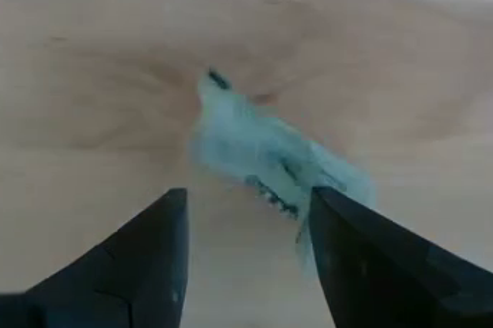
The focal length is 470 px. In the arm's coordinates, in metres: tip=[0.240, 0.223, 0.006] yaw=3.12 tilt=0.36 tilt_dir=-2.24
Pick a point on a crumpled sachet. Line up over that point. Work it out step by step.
Crumpled sachet: at (270, 156)
Spot straight below the gripper: (239, 197)
Error right in the picture ~ 0.005 m
Error up in the picture ~ 0.012 m
Picture right, in the arm's axes = (cos(yaw), sin(yaw)) = (cos(3.12), sin(3.12)) = (-1.000, 0.022)
Picture up, in the arm's axes = (-sin(yaw), cos(yaw)) = (-0.022, -1.000)
Move = error right * picture right + error up * picture up = 0.005 * (-1.000, 0.022) + 0.012 * (-0.022, -1.000) = (-0.005, -0.012) m
Goal = tip + move = (0.240, 0.223) + (-0.005, -0.012) = (0.235, 0.211) m
Distance to move = sqrt((-0.005)**2 + (-0.012)**2) = 0.013 m
Lined up already (within 0.02 m)? 0.013 < 0.02, so yes
